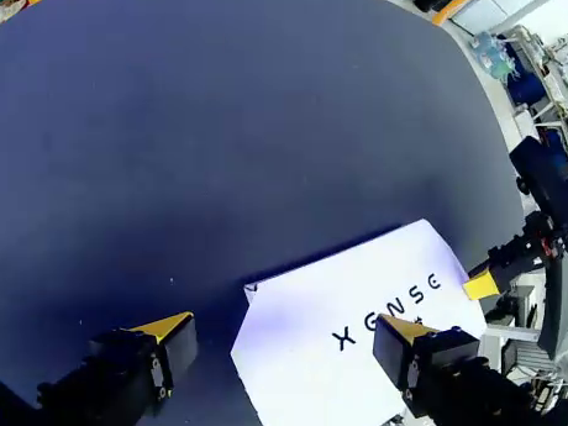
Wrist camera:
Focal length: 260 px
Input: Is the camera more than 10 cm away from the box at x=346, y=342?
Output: yes
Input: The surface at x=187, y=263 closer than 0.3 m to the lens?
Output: yes
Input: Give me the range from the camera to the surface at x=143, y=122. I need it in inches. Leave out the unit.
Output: 8.6
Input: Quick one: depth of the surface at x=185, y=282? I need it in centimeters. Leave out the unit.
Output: 20.5
